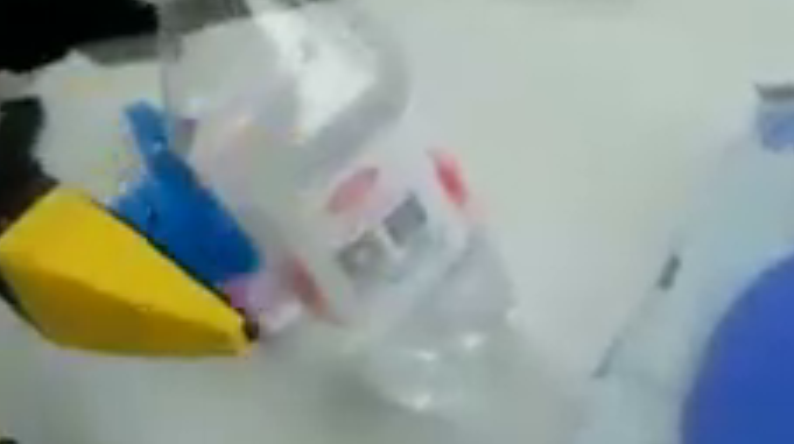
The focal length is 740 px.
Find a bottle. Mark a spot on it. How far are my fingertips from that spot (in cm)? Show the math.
Where the fingertips would meet: pixel (504, 428), depth ≈ 12.8 cm
Bottle: pixel (281, 78), depth ≈ 14.5 cm
Ahead = object depth − fingertip depth = 14.5 − 12.8 = 1.7 cm
Right of the fingertips ≈ -4.3 cm
Down from the fingertips ≈ -6.5 cm
Distance = √(ahead² + right² + down²) = √(1.7² + (-4.3)² + (-6.5)²) = 8.0 cm
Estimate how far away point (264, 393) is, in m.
0.251
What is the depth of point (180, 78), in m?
0.146
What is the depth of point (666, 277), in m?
0.218
